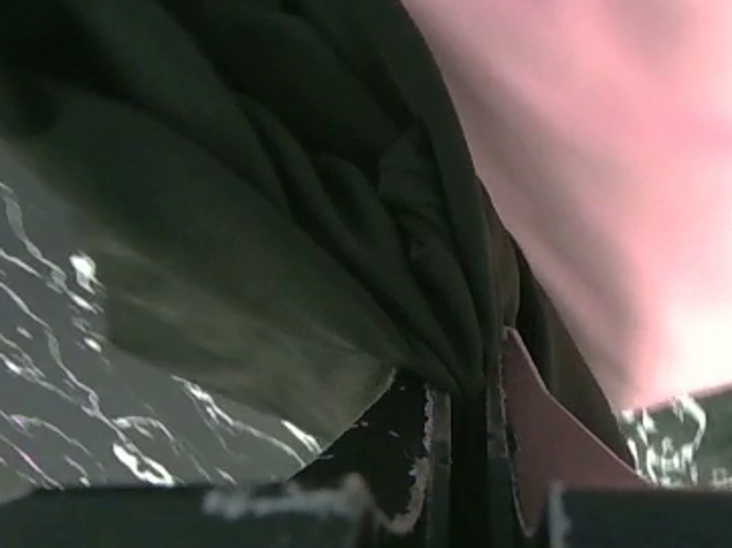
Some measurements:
(1) What's the front-to-back distance from the spot at pixel 646,47 to the spot at pixel 652,245, relative to the camera? Measure in centimetres.
Solution: 3.2
(2) Based on this photo, what's the distance between the spot at pixel 269,435 and the spot at pixel 652,245? Measure in centimetres.
Solution: 28.5
(3) For this image, determine the depth of the spot at pixel 269,435. Measure in centimetres.
Solution: 45.6
(4) How far back from the lens is the spot at pixel 61,510? Measure in centimetres.
Solution: 3.7
(5) Which has the larger depth value, the spot at pixel 706,332 or the spot at pixel 71,300?
Solution: spot at pixel 71,300
(6) How far back from the lens is the spot at pixel 698,172? Measure in centimetres.
Solution: 20.7
(7) Measure how far the spot at pixel 61,510 and the spot at pixel 698,172 are from each other. Measure in centimetres.
Solution: 20.3
